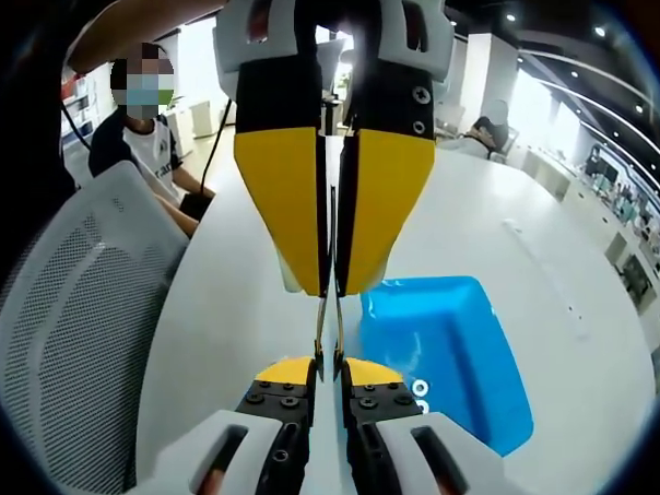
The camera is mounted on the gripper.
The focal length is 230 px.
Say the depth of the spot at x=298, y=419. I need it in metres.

0.058 m

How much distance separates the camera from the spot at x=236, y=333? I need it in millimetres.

195 mm

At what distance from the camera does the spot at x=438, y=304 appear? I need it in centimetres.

20.8 cm

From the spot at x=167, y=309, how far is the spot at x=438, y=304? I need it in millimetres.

288 mm

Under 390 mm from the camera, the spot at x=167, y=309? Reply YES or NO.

YES

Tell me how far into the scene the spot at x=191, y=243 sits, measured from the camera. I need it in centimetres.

28.4 cm

